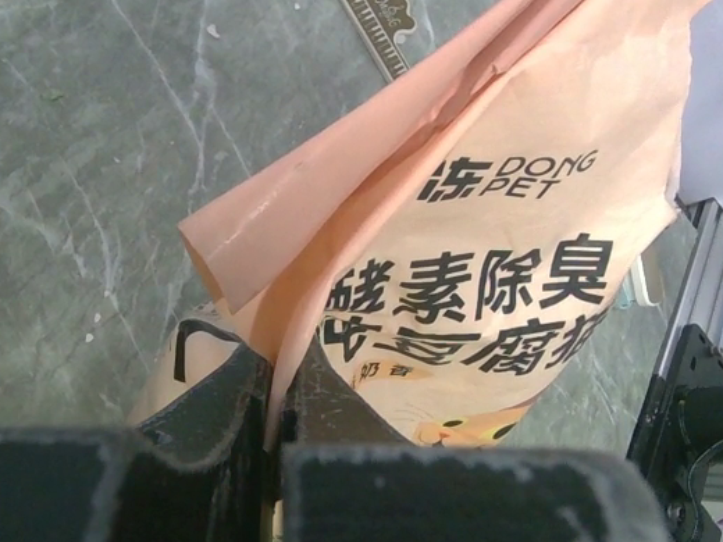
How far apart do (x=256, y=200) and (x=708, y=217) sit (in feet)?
2.38

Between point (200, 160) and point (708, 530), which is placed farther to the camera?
point (708, 530)

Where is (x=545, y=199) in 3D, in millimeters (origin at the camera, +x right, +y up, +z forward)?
(45, 18, 150)

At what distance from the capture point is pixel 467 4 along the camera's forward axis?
0.54 meters

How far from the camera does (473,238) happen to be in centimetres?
15.0

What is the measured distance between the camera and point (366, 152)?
104 millimetres

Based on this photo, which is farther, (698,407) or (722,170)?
(722,170)

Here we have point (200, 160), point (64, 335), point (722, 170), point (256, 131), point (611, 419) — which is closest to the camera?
point (64, 335)

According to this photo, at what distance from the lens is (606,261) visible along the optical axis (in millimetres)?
173

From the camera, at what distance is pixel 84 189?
0.30 m

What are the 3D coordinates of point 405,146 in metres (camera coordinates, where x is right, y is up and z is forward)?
(0.008, 0.022, 0.108)

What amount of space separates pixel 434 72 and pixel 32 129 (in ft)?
0.86

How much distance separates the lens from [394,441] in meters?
0.08

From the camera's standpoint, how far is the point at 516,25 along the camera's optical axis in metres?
0.12

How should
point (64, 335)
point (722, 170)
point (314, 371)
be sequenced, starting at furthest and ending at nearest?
1. point (722, 170)
2. point (64, 335)
3. point (314, 371)

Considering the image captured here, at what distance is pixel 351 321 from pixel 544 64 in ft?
0.24

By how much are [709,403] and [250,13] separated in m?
0.48

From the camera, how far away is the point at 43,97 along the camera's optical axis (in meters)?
0.30

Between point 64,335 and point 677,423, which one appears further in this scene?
point 677,423

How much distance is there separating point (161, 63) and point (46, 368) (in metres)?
0.19

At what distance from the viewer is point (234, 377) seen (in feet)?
0.33

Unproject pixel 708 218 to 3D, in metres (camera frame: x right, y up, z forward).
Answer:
(0.386, 0.059, 0.699)

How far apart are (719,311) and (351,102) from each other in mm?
471
